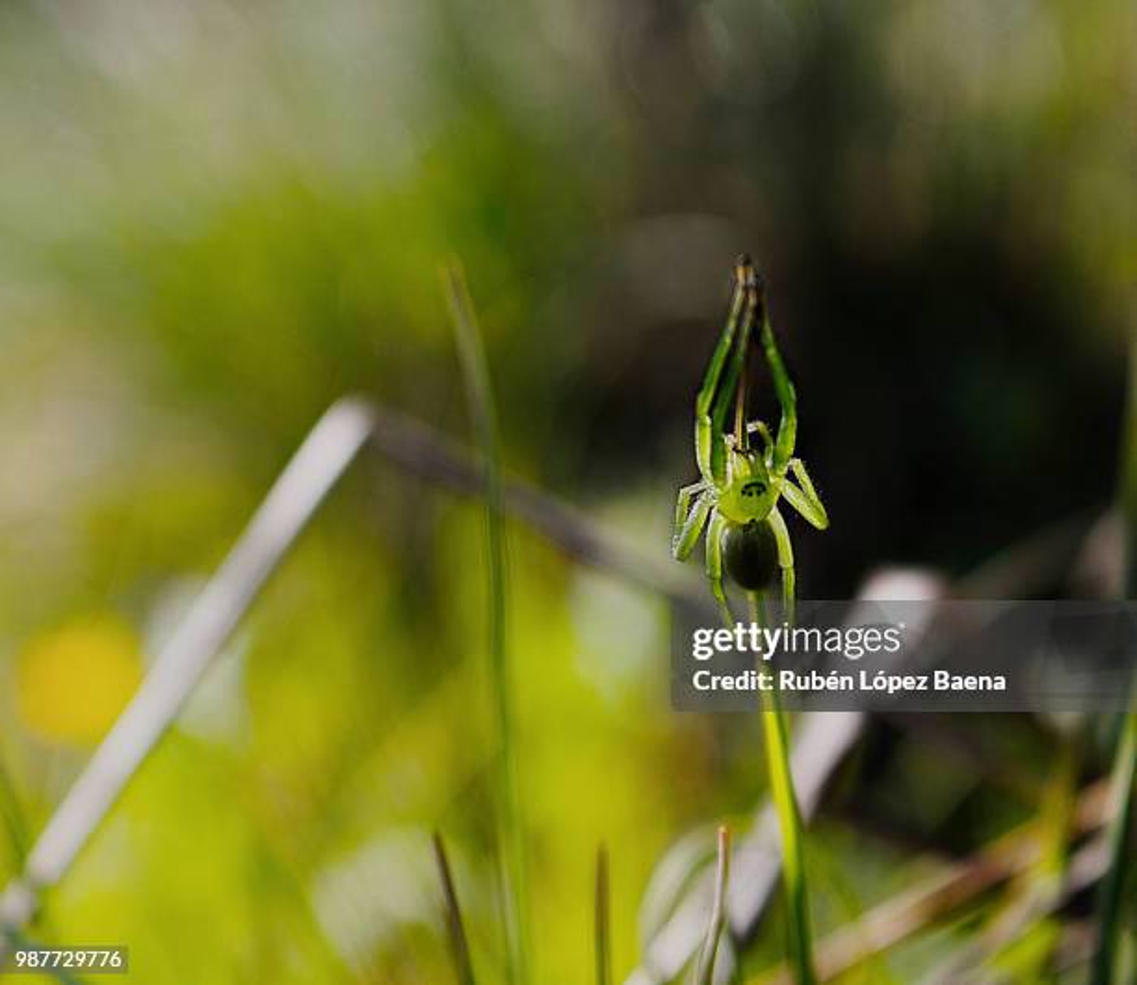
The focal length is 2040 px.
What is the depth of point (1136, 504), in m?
0.213
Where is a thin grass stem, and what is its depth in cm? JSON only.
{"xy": [788, 822], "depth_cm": 16.0}
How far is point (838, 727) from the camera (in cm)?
22.3
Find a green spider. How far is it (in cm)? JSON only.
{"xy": [745, 467], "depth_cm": 15.2}
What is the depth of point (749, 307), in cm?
14.7
